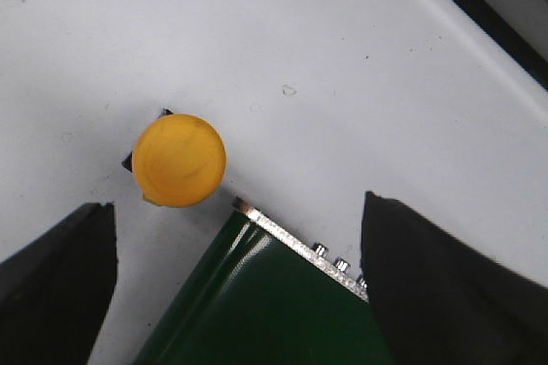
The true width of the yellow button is 1.5 inches.
